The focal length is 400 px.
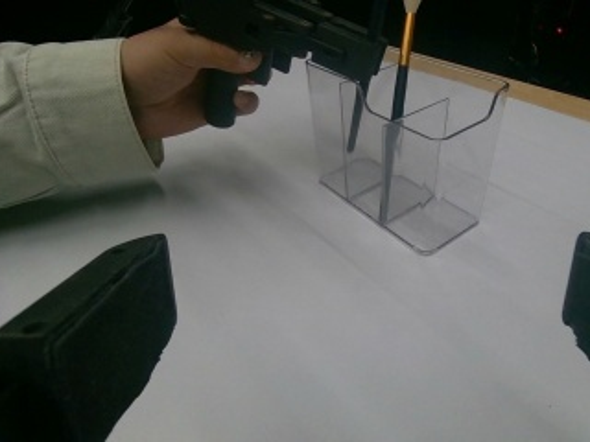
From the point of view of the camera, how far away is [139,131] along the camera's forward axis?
0.318m

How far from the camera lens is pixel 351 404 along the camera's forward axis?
19.3 cm

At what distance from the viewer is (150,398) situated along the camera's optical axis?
21.1 cm

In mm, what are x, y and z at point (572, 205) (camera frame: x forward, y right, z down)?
(284, 209, -12)

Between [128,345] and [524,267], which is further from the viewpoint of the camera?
[524,267]

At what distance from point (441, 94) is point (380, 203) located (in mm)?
84

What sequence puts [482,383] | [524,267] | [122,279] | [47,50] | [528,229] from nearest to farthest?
[122,279] → [482,383] → [524,267] → [528,229] → [47,50]

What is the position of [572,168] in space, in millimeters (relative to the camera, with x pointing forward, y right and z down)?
(318, 235, -45)

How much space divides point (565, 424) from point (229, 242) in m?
0.226

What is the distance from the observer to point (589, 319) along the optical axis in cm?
7.1

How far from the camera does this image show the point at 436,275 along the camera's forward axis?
249 millimetres

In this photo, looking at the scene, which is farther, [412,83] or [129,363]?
[412,83]

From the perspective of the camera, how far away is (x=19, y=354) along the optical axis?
0.185ft

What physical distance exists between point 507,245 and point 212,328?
0.199 m

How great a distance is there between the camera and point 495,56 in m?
1.507

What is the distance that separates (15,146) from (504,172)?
374 mm

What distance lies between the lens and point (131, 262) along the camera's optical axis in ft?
0.249
